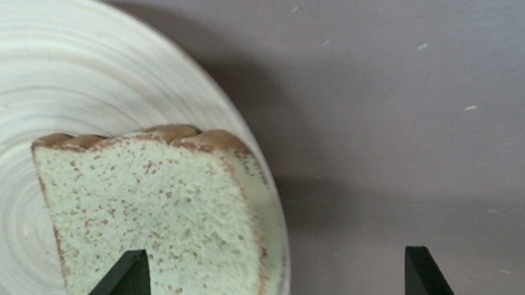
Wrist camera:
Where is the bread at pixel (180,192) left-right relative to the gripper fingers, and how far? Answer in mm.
52 left
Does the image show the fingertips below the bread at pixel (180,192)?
yes
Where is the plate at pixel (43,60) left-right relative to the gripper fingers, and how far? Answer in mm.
138 left
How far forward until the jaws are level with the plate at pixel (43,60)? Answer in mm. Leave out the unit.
91
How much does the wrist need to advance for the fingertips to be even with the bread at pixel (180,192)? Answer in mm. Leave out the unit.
58
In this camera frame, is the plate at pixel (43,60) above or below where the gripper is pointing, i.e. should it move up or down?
up
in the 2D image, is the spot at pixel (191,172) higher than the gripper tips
yes
